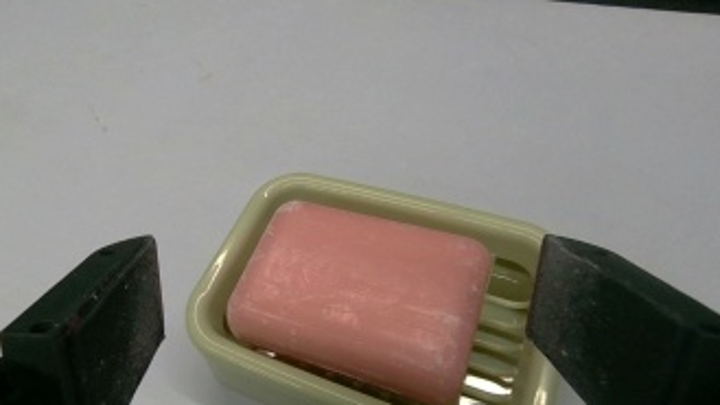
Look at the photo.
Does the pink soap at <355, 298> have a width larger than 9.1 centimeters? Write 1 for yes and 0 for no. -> 0
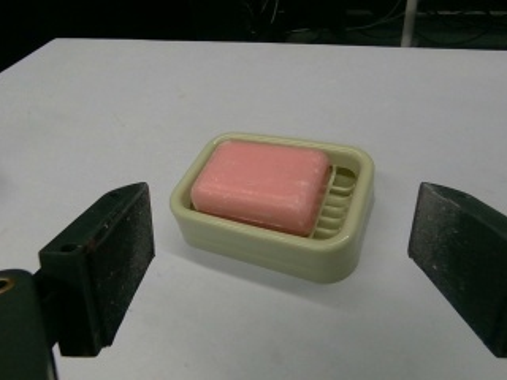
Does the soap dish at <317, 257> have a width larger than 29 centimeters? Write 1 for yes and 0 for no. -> 0
